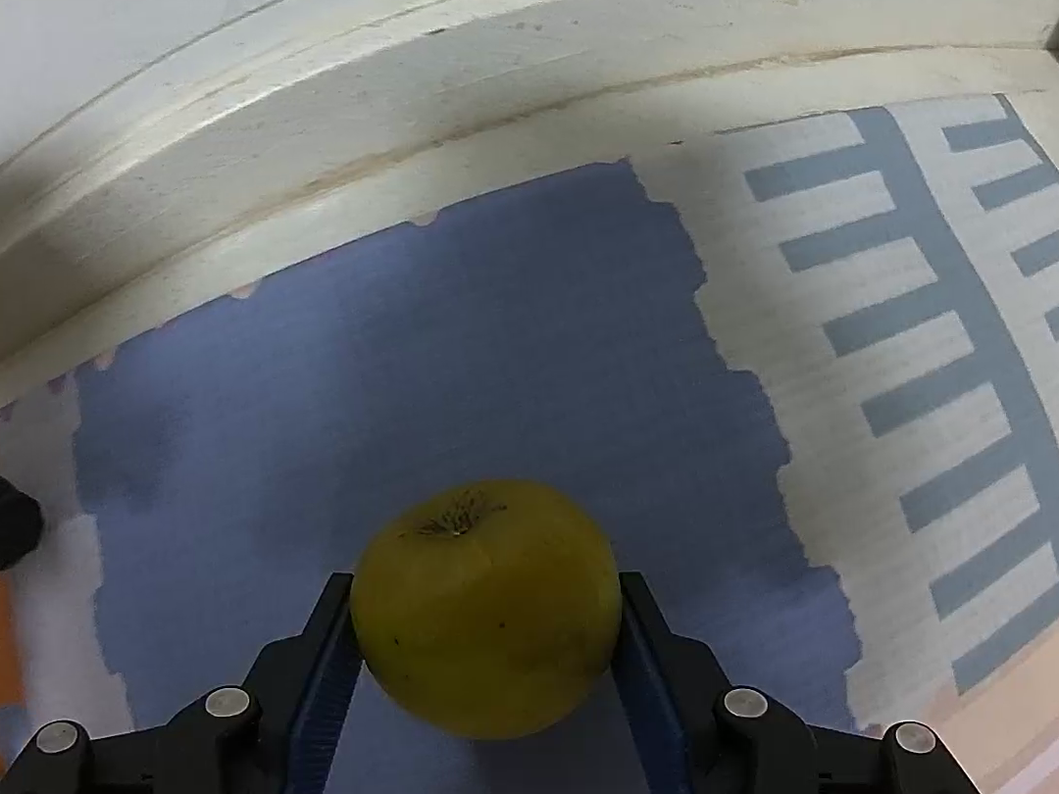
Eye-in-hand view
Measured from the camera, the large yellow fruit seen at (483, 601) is 0.093 meters away.
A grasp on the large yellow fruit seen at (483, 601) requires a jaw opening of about 0.047 meters.
